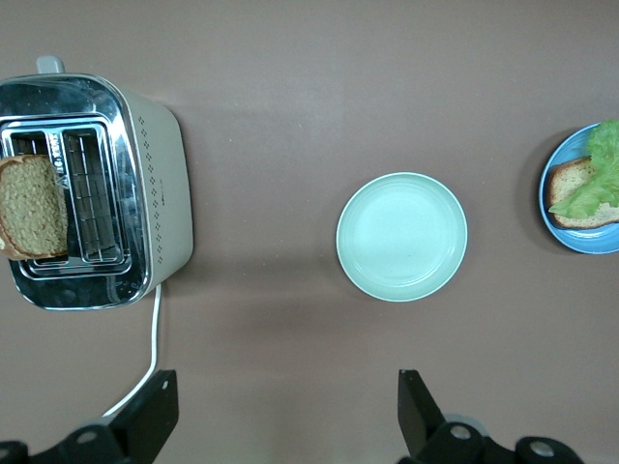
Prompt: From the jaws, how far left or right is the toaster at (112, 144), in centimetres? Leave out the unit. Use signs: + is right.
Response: -19.5

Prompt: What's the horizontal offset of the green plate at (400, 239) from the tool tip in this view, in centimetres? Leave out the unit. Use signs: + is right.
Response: 14.6

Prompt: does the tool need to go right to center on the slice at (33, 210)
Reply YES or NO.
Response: NO.

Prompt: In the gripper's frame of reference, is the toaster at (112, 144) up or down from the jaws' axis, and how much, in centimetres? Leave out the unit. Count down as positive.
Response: -13.7

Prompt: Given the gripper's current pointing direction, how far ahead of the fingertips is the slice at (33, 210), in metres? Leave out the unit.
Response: 0.222

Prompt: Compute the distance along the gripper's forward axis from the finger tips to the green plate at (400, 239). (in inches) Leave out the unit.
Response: 16.6

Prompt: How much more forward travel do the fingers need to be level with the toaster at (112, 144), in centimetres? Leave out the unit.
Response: 22.9

